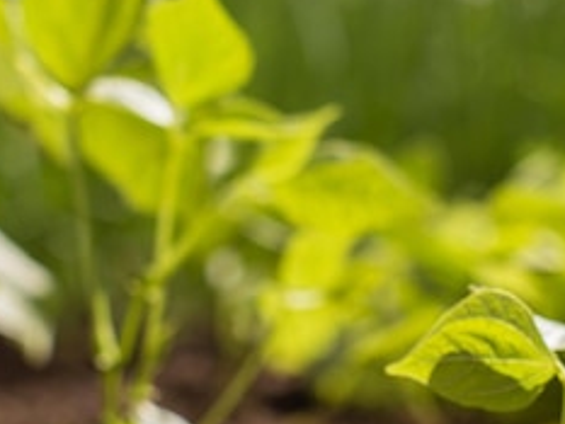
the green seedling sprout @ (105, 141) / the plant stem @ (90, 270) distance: 0.047 m.
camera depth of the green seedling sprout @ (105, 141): 0.830 m.
